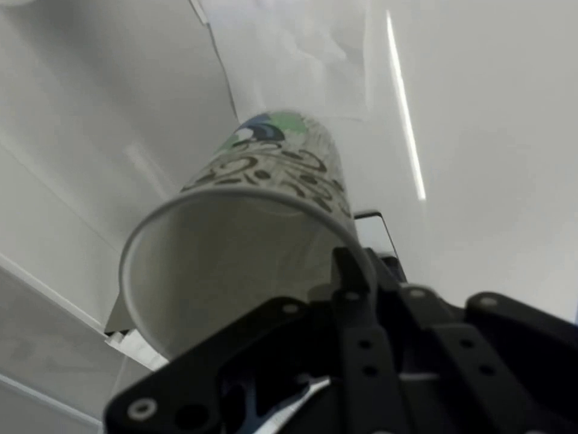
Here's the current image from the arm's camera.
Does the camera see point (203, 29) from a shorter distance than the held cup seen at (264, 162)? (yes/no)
no

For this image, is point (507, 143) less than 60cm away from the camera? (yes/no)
yes

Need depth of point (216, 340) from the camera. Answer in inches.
4in

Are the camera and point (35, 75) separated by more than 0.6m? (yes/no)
no

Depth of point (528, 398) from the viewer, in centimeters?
8cm

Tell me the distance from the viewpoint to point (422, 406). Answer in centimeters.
9cm

